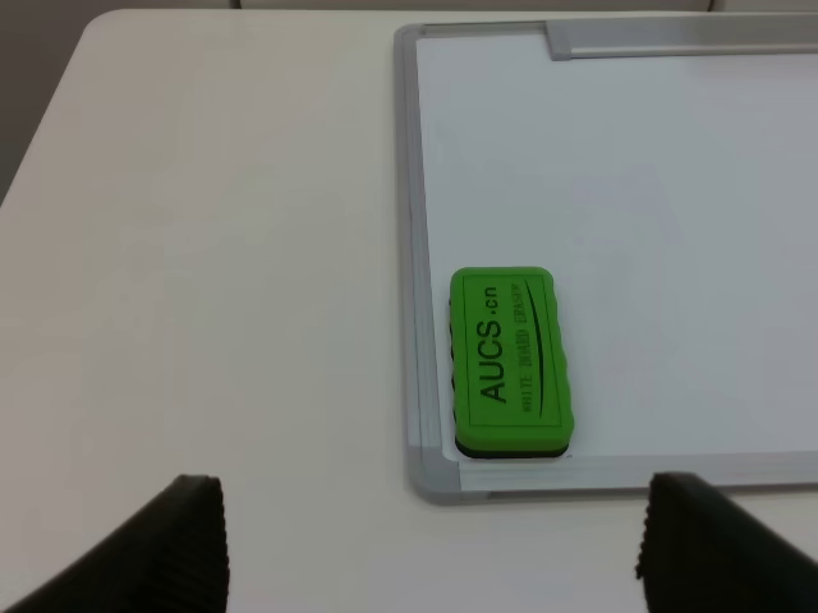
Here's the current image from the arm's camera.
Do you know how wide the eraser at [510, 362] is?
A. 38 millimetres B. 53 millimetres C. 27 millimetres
B. 53 millimetres
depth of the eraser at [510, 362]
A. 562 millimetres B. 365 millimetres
B. 365 millimetres
